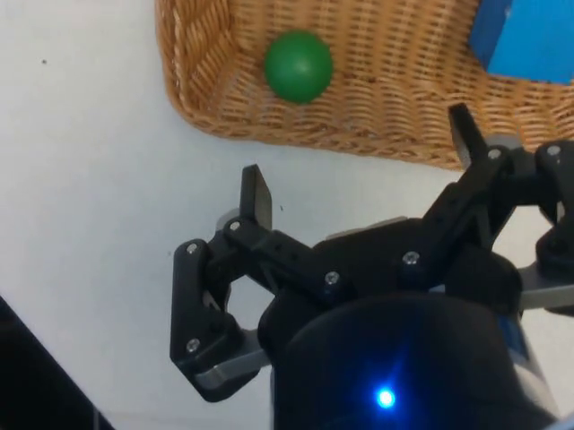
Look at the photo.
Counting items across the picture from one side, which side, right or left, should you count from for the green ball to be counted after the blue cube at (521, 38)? right
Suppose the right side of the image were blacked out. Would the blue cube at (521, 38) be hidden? yes
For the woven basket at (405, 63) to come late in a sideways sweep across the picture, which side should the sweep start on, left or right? left
